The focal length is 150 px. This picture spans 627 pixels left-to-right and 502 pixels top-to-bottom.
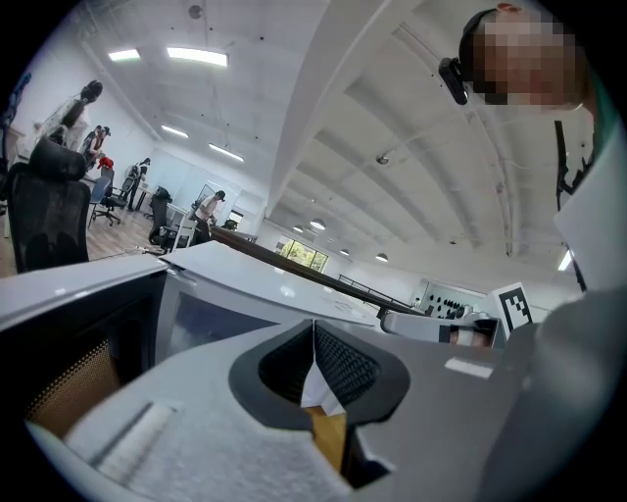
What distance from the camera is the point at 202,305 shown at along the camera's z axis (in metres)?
0.151

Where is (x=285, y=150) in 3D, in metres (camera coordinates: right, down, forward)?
(-0.355, -1.271, 1.687)

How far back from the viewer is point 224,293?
0.516 feet

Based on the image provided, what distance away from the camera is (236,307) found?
166 mm

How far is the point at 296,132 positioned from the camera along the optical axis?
1310 millimetres

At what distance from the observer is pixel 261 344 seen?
6.9 cm

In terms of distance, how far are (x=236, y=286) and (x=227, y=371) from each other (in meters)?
0.132

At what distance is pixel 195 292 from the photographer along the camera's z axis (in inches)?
5.58

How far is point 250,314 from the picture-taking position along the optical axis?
173 millimetres

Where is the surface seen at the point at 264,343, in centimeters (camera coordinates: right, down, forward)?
(-2.7, 5.2, 7.1)

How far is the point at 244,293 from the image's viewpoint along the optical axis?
167mm

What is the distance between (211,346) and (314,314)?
0.165 m

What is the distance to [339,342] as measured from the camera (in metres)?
0.077

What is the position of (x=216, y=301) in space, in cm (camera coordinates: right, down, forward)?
(-11.7, 6.4, 15.4)
